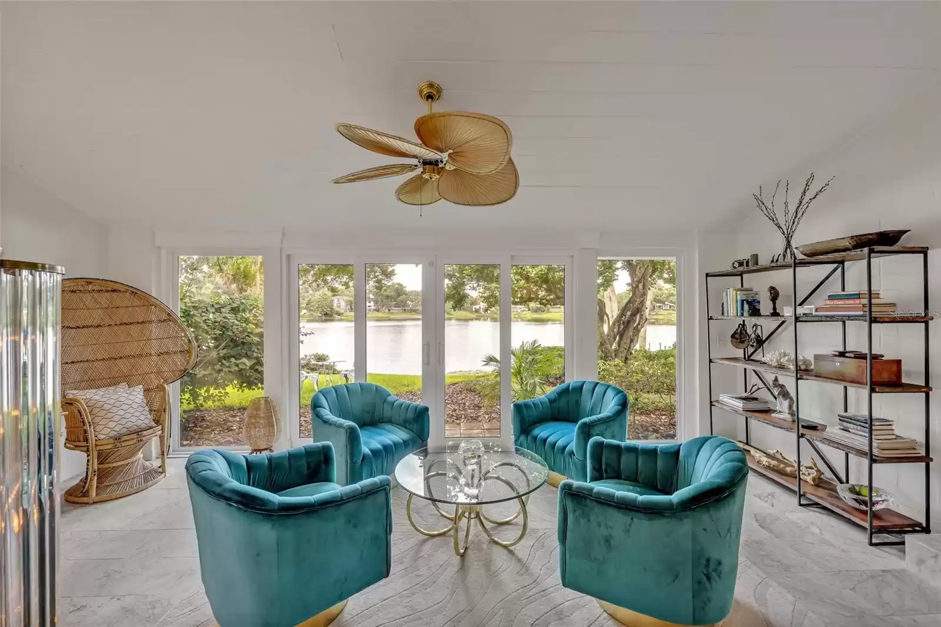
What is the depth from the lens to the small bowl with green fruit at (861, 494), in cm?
248.6
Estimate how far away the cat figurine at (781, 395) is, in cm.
309.4
